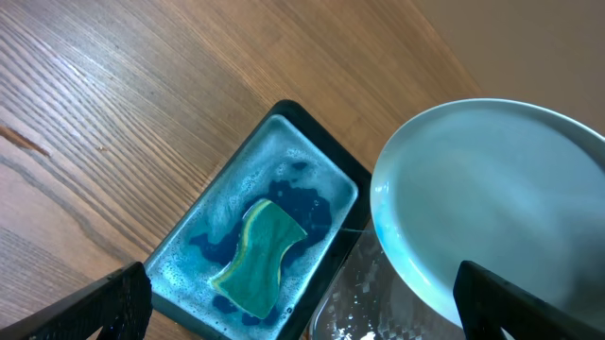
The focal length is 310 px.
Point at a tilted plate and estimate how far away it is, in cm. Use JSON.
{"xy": [511, 208], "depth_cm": 21.2}
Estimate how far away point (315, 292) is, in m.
0.394
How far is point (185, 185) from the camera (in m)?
0.343
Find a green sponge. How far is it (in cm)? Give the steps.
Position in the image: (257, 260)
Opposite edges: (235, 305), (285, 211)
Size in pixels = √((285 - 235)² + (305 - 211)²) = 106 px
True size ≈ 12.2 cm
Depth = focal length · true size / size in pixels = 310 · 12.2 / 106 = 35.7 cm
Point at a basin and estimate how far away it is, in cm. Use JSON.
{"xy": [204, 217], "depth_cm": 34.6}
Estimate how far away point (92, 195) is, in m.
0.302
